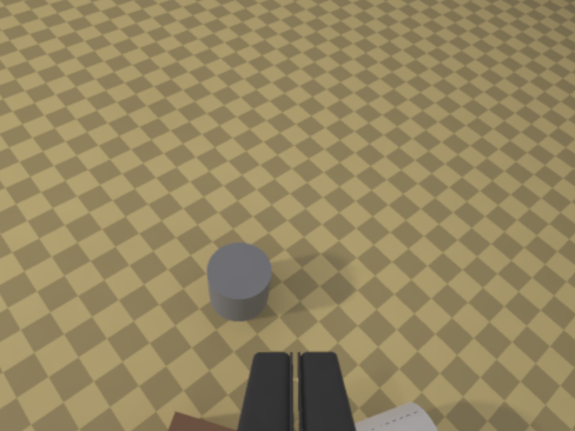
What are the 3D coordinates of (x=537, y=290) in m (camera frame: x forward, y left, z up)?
(0.262, -0.148, -0.045)

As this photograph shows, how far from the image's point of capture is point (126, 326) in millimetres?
224

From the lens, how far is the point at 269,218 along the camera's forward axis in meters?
0.273

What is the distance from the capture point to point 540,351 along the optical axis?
9.41 inches

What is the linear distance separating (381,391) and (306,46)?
28.3 centimetres

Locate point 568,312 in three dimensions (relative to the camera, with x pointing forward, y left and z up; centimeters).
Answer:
(25.5, -16.2, -5.6)

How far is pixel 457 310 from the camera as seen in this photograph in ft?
0.816

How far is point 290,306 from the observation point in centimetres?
24.0

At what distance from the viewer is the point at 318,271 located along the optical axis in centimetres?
25.5

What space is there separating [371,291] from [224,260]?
0.087 metres

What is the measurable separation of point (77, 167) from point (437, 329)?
23.8 cm

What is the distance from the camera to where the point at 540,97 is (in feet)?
1.219

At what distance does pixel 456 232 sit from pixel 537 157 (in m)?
0.105

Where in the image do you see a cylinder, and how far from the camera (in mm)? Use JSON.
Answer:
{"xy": [238, 280], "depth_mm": 215}

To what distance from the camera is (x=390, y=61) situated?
38.0 centimetres
